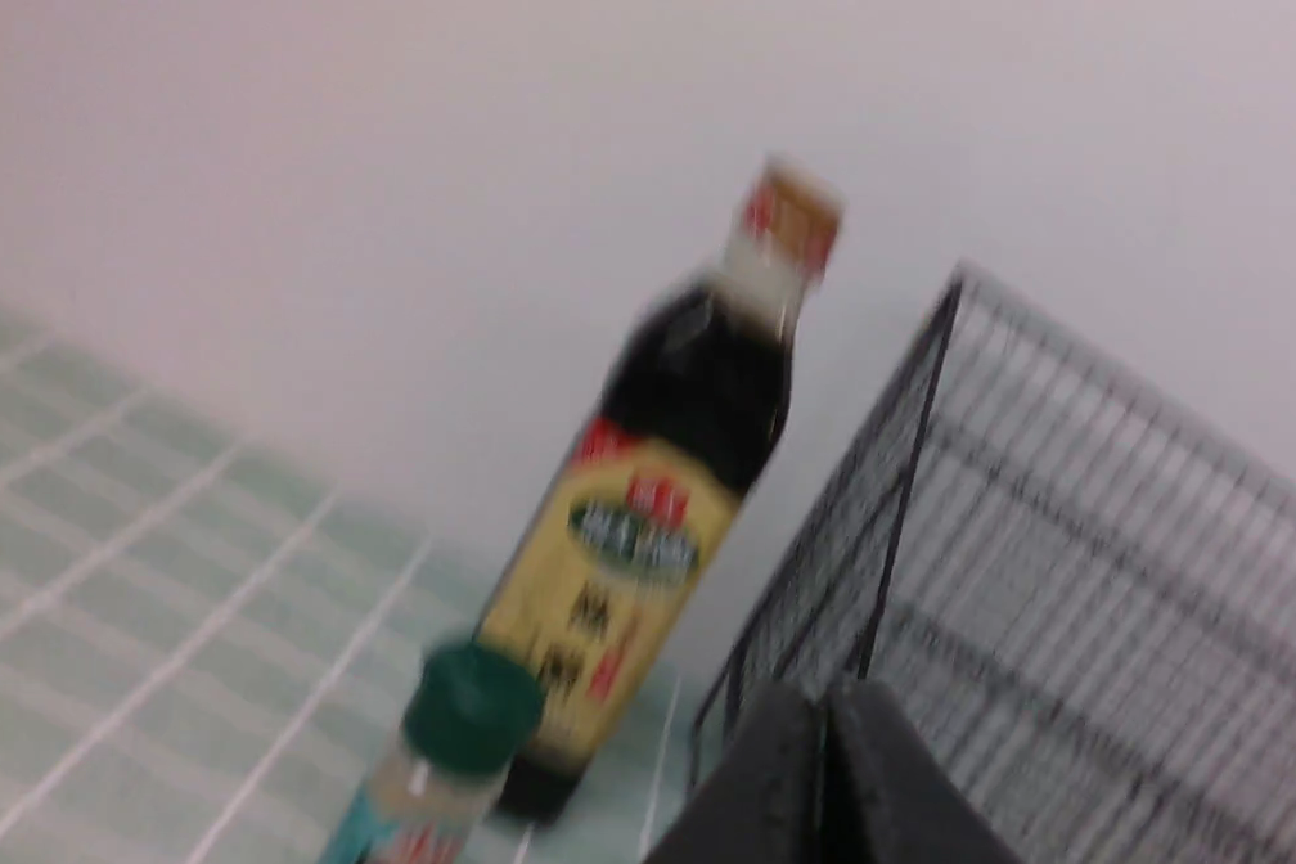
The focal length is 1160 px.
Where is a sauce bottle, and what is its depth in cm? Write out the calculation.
Position in the image: (684, 428)
Endpoints: (574, 450), (726, 531)
Apparent size = √((726 − 574)² + (531 − 450)²) = 172 px
Actual size ≈ 5.2 cm
Distance = focal length × actual size ÷ apparent size = 1160 × 5.2 ÷ 172 = 35.1 cm
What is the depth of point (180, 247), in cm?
48.8
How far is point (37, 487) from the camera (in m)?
0.409
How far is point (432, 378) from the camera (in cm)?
50.5
